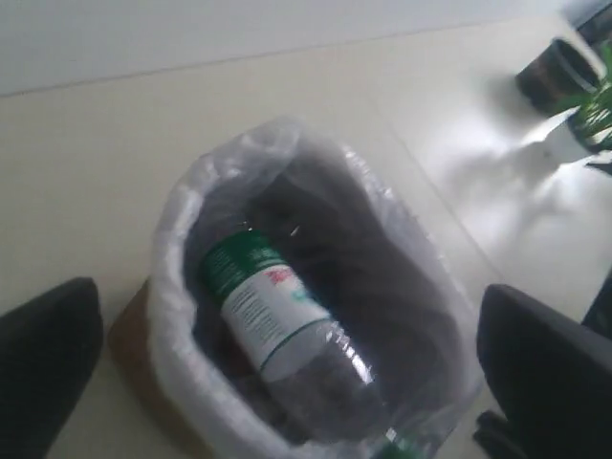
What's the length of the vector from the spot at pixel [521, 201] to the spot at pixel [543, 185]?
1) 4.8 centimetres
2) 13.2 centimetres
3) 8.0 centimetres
3) 8.0 centimetres
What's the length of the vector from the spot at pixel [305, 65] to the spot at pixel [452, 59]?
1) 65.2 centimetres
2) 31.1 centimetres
2) 31.1 centimetres
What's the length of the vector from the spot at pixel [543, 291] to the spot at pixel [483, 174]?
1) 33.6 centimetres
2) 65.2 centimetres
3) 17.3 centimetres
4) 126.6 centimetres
3) 17.3 centimetres
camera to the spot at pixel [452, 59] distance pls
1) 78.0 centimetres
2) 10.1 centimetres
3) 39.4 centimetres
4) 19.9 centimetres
1) 78.0 centimetres
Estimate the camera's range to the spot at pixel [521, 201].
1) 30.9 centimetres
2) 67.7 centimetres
2) 67.7 centimetres
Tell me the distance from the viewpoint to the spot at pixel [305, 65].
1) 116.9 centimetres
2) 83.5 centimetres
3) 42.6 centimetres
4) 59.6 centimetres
4) 59.6 centimetres
